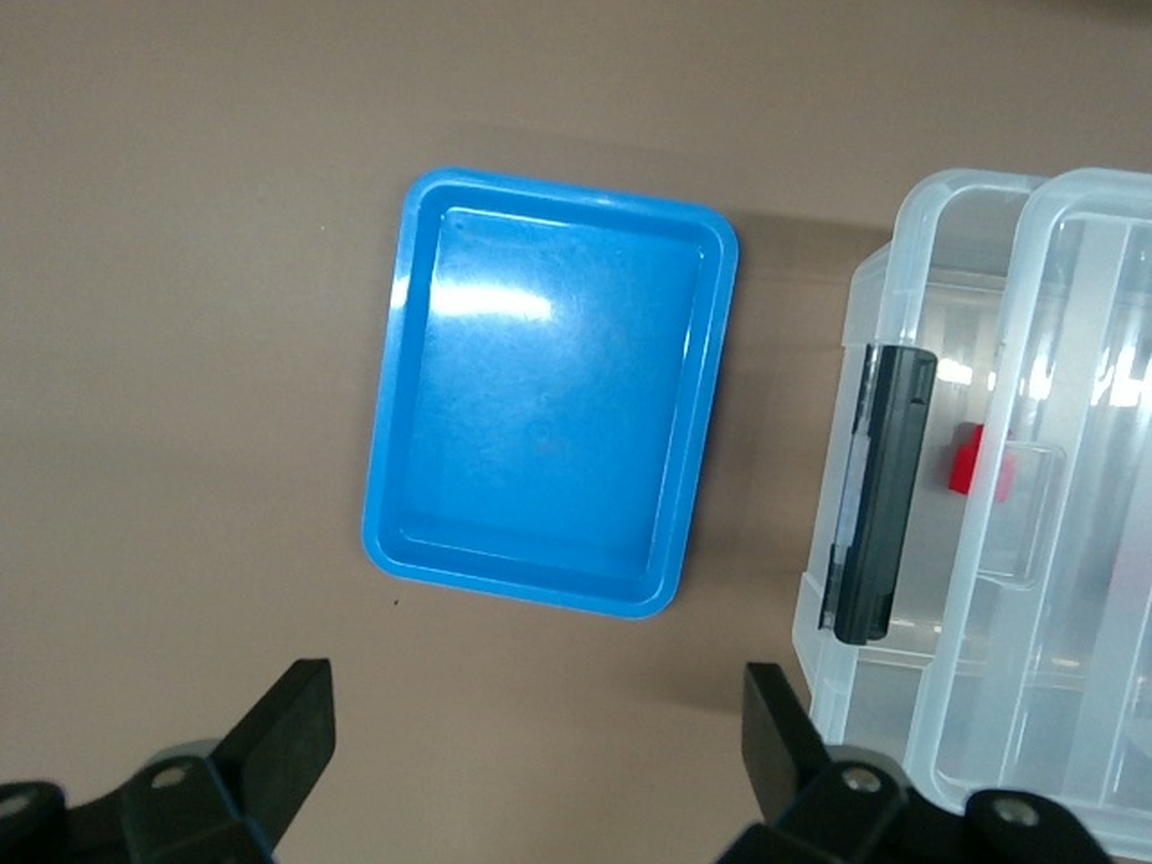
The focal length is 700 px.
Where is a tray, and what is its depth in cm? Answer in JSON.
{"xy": [540, 414], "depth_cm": 58.3}
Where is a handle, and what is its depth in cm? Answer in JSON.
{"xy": [882, 495], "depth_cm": 40.6}
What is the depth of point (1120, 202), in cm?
39.0
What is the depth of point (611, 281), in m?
0.567
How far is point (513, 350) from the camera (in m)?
0.578
